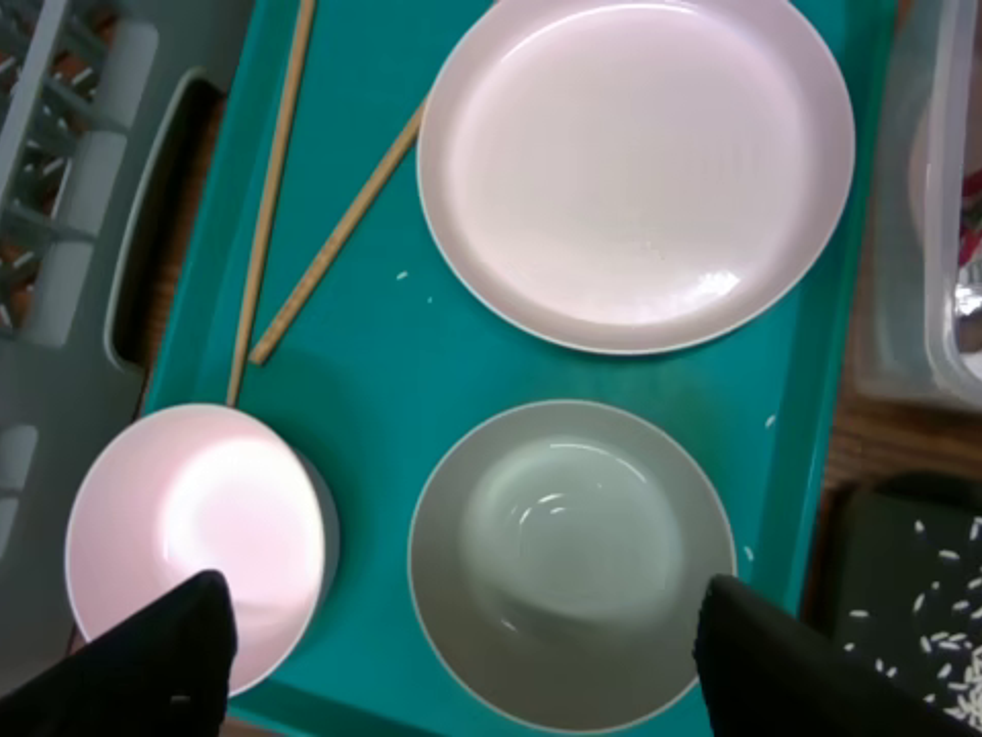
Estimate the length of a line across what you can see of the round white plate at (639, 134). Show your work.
Actual size ≈ 18.2 cm
Opposite edges: (420, 177), (850, 177)
Size in pixels = 850 - 420 = 430 px
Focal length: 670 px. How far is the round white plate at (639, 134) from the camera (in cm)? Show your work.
Distance from the camera = focal length * actual size / size in pixels = 670 * 18.2 / 430 = 28.4 cm
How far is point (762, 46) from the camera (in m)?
0.285
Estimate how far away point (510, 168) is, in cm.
31.2
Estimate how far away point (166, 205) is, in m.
0.347
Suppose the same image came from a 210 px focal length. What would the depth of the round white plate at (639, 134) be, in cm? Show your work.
Distance from the camera = focal length * actual size / size in pixels = 210 * 18.2 / 430 = 8.9 cm
